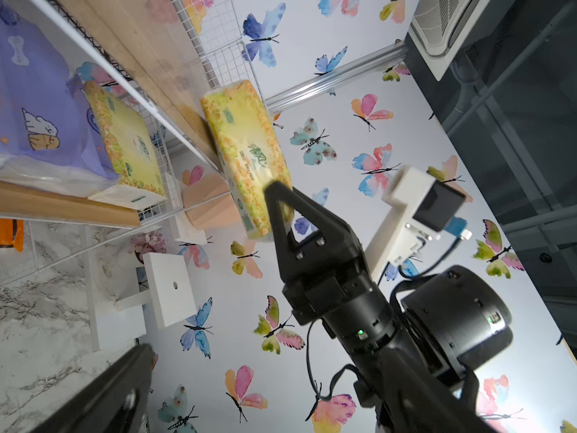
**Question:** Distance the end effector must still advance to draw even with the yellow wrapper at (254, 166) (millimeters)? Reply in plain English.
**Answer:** The along-axis distance from the fingertips to the yellow wrapper at (254, 166) works out to 137 mm.

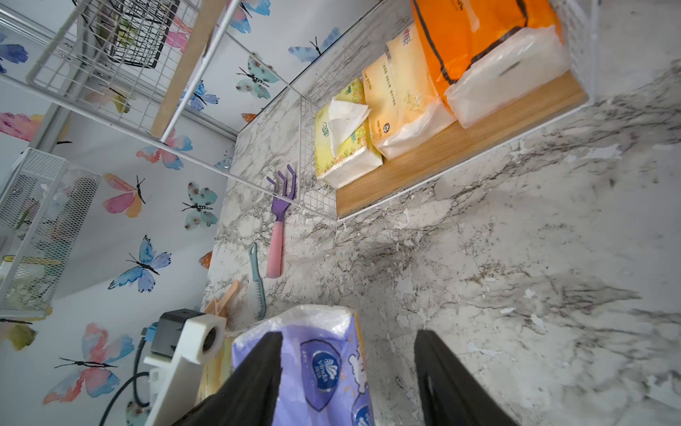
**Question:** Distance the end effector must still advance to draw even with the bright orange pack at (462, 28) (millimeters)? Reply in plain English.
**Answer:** The along-axis distance from the fingertips to the bright orange pack at (462, 28) works out to 195 mm.

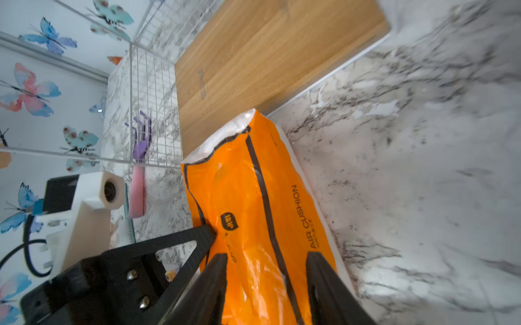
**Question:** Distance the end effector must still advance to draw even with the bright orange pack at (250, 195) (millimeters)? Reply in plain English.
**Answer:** The along-axis distance from the fingertips to the bright orange pack at (250, 195) works out to 40 mm.

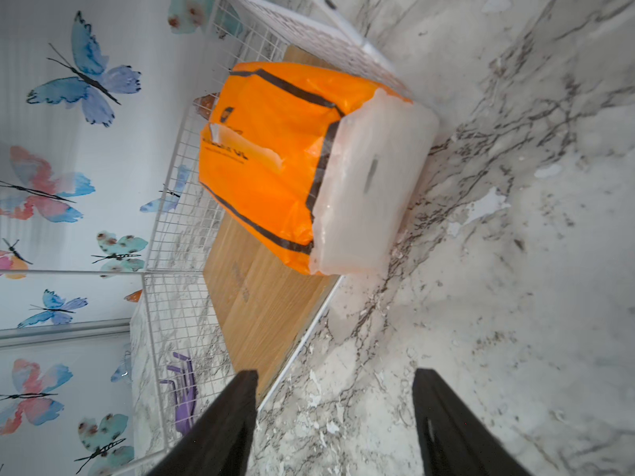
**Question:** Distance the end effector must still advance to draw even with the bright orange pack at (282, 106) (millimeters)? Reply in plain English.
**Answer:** The along-axis distance from the fingertips to the bright orange pack at (282, 106) works out to 86 mm.

